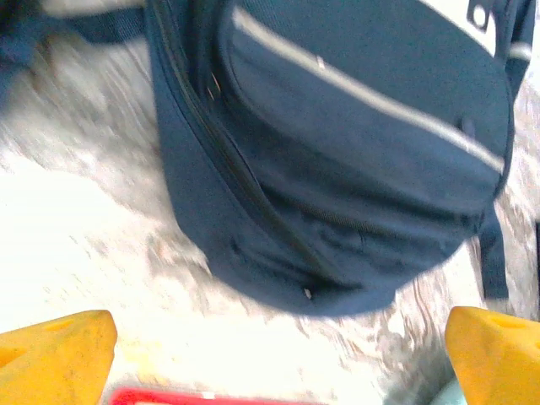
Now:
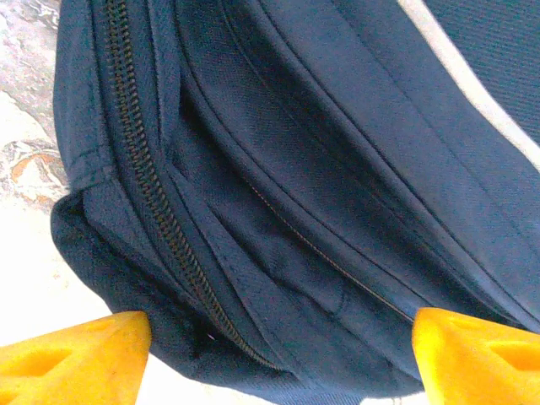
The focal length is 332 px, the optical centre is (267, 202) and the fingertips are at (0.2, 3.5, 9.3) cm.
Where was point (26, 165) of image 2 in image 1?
[161, 245]
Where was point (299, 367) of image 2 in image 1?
[360, 279]
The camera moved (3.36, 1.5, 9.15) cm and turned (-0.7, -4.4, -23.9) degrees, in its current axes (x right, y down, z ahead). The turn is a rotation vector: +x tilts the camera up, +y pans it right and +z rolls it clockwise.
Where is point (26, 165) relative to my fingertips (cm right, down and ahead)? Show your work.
Match in image 1: (161, 245)
Lens distortion: small
With the camera's turn undone = (161, 245) rotated by (0.7, 4.4, 23.9) degrees = (181, 200)
Disparity in x = 181 - 26 = 155 px
Pixels from centre = 181 - 267 = -86 px
Depth = (focal length × move right - pixels from centre × move ahead) / disparity = (332 × 3.36 - (-86) × 9.15) / 155 = (1115.52 - (-786.9)) / 155 = 1902.42 / 155 = 12.3 cm
Right of the camera ≈ -9.1 cm
Down from the camera ≈ -1.4 cm
From the fingertips = (right, down, depth) - fingertips = (-9.1, -1.4, 12.3) - (0.2, 3.5, 9.3) = (-9.3, -4.9, 3.0) cm
Would closing now pinch that exact spot? no
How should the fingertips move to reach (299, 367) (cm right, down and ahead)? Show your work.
Match in image 1: (360, 279)
Lens distortion: small
With the camera's turn undone = (360, 279) rotated by (0.7, 4.4, 23.9) degrees = (348, 313)
Disparity in y = 313 - 367 = -54 px
Pixels from centre = 313 - 202 = 111 px
Depth = (focal length × move down - pixels from centre × move ahead) / disparity = (332 × 1.5 - 111 × 9.15) / (-54) = (498 - 1015.65) / (-54) = -517.65 / (-54) = 9.6 cm
Right of the camera = (x - centre x) × depth / focal length = (299 - 267) × 9.6 / 332 = 0.9 cm
Down from the camera = (y - centre y) × depth / focal length = (367 - 202) × 9.6 / 332 = 4.8 cm
From the fingertips = (right, down, depth) - fingertips = (0.9, 4.8, 9.6) - (0.2, 3.5, 9.3) = (0.7, 1.3, 0.3) cm
Would closing now pinch that exact spot? maybe
